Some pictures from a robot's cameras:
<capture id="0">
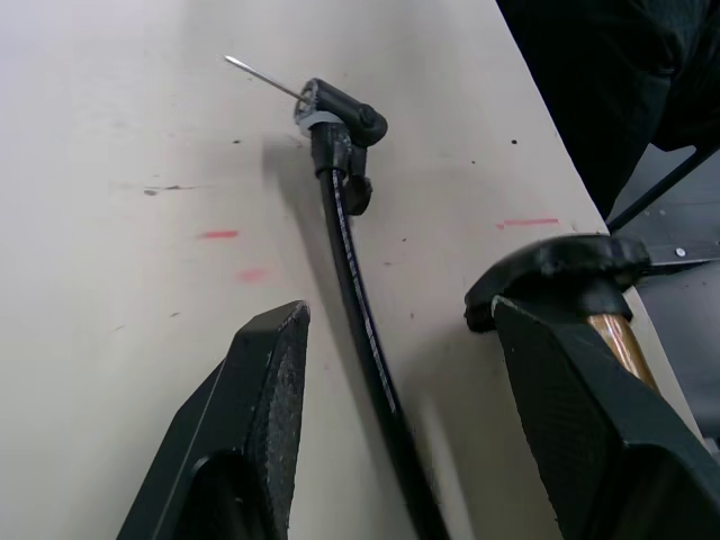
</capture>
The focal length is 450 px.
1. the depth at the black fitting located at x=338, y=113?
~5.3 inches
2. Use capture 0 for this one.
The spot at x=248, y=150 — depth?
~6.1 inches
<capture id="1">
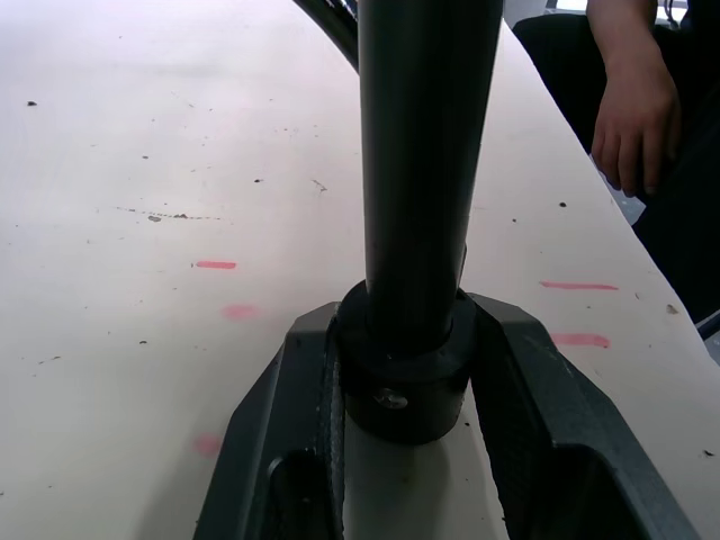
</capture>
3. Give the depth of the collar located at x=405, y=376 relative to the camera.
~2.9 inches
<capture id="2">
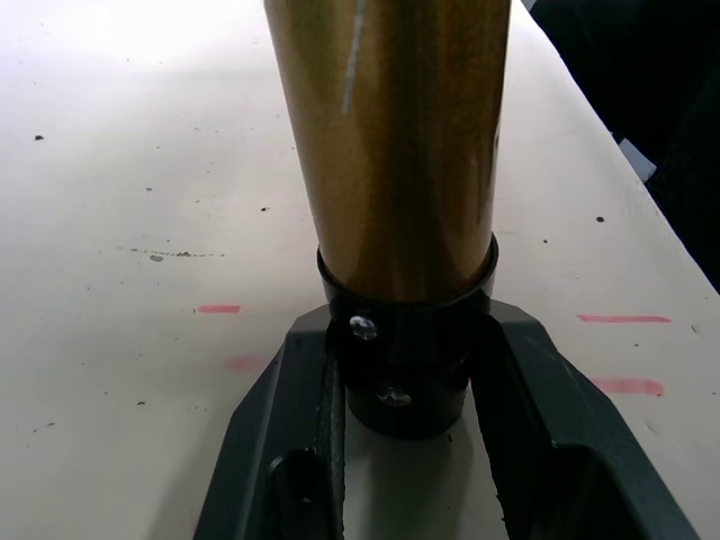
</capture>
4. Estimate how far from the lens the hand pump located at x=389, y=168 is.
~2.2 inches
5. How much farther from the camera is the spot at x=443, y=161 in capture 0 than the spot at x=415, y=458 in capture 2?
2.8 inches
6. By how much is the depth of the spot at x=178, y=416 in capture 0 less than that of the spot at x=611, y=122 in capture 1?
16.5 inches
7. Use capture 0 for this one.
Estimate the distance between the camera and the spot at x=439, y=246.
~5.6 inches
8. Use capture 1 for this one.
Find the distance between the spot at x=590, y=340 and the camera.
~4.4 inches
